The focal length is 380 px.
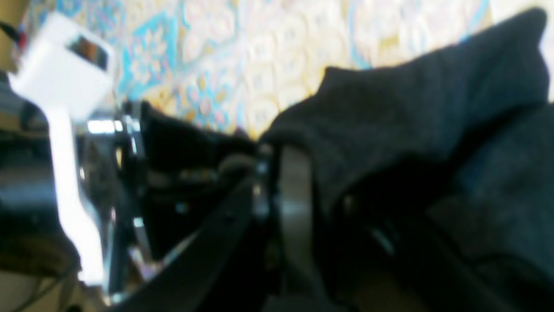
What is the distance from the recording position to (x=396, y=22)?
0.226m

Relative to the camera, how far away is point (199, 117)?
12.60 inches

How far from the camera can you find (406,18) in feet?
0.730

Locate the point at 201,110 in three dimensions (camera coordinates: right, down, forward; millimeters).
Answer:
(-60, -36, 320)

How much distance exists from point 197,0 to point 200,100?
0.319 ft

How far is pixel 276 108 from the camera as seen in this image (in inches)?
10.68

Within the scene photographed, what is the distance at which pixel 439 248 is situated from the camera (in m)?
0.072

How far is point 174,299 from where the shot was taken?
6.2cm

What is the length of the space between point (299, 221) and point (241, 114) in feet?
0.686

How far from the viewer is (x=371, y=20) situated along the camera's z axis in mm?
237

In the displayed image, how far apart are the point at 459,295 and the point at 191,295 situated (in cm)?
4.4

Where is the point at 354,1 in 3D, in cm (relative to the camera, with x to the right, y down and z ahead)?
(5.1, -9.9, 24.7)

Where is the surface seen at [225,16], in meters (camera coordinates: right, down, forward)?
(-0.041, -0.113, 0.326)

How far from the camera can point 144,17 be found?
0.404 metres

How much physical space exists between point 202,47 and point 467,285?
31.3 centimetres

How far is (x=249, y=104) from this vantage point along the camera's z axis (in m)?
0.289
